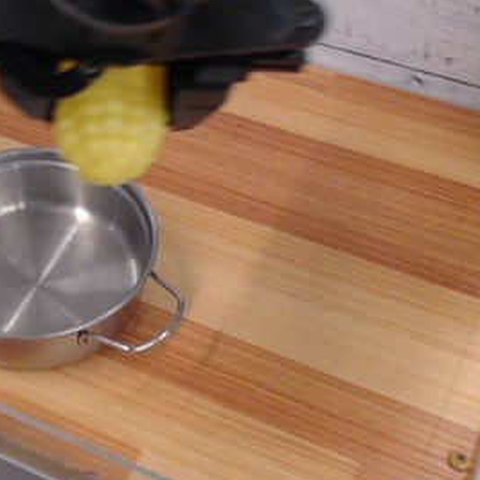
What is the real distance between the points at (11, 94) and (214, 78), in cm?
5.7
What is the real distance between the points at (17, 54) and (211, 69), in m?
0.051
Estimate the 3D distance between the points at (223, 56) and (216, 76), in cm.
0.6
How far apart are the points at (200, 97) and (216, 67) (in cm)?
1.1
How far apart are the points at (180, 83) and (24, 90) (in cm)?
4.3
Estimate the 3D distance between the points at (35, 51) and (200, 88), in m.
0.045
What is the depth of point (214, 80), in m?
0.287
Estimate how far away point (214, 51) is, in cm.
27.3
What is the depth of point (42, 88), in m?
0.296
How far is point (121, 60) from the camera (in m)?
0.272
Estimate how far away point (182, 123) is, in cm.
32.7
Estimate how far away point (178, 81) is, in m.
0.293
